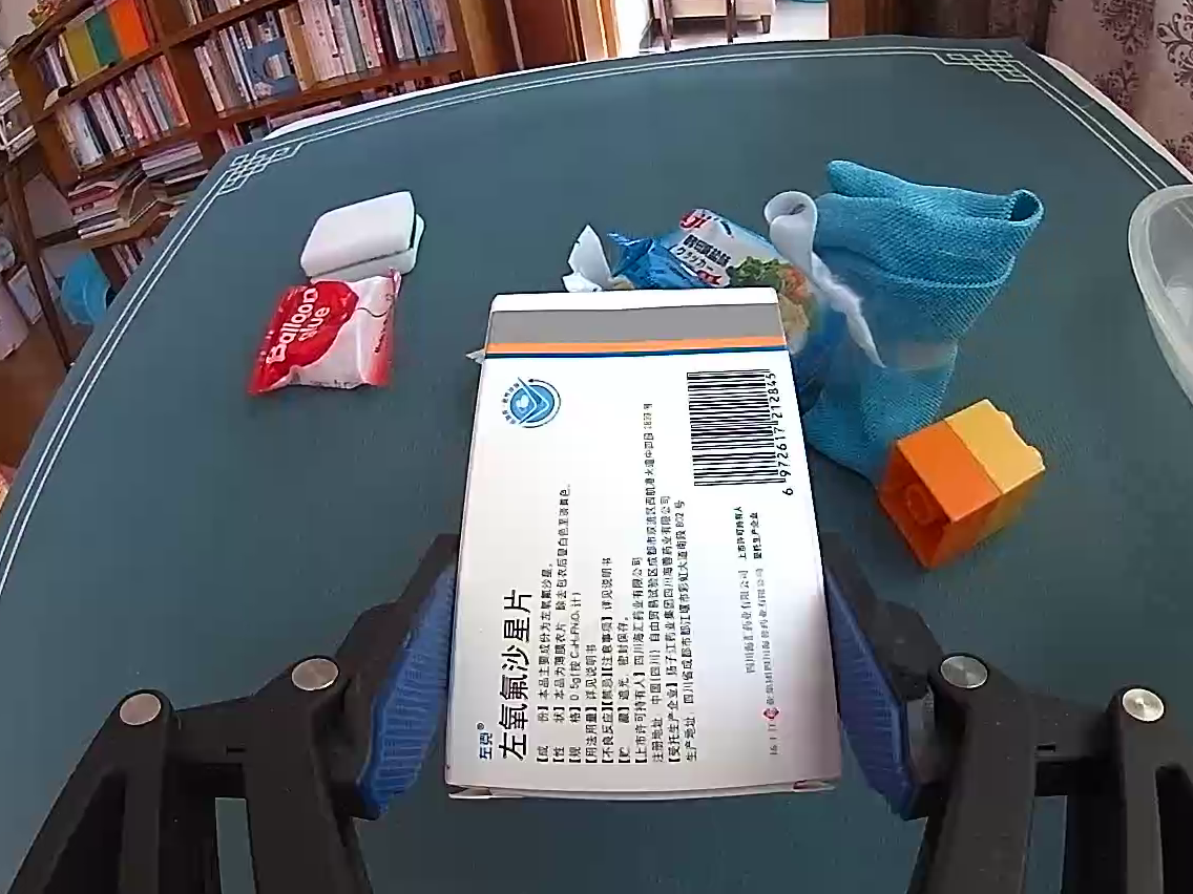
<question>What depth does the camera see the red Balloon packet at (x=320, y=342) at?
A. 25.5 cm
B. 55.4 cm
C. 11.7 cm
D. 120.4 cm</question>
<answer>A. 25.5 cm</answer>
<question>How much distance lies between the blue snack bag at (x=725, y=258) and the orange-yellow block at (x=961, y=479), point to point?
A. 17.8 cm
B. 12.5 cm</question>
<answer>B. 12.5 cm</answer>
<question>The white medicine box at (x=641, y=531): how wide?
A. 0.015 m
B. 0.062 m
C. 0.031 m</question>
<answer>B. 0.062 m</answer>
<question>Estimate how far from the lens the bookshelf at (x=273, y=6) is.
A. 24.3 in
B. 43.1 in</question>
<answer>B. 43.1 in</answer>
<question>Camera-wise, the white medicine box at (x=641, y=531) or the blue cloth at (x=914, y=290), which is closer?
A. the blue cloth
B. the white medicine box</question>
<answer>B. the white medicine box</answer>
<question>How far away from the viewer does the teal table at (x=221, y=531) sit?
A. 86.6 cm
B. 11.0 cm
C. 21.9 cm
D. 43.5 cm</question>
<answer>C. 21.9 cm</answer>
